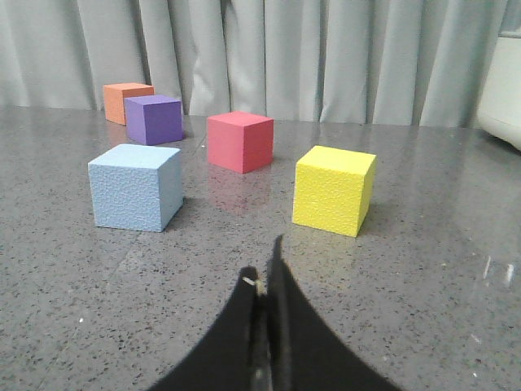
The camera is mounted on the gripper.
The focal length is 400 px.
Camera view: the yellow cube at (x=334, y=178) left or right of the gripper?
For the yellow cube at (x=334, y=178), it's right.

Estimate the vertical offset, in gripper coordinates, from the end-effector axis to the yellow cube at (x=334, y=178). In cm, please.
It's 4.3 cm down.

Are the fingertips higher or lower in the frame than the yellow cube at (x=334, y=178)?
In the frame, the fingertips appear lower than the yellow cube at (x=334, y=178).

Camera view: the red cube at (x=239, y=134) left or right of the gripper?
For the red cube at (x=239, y=134), it's left.

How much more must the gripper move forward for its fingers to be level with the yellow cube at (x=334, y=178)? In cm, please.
Something like 22.3 cm.

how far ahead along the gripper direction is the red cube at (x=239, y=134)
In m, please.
0.366 m or so.

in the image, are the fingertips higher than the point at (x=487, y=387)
Yes.

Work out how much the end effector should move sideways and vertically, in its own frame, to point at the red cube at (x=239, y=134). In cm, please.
The gripper should go 2.7 cm left and 3.8 cm down.

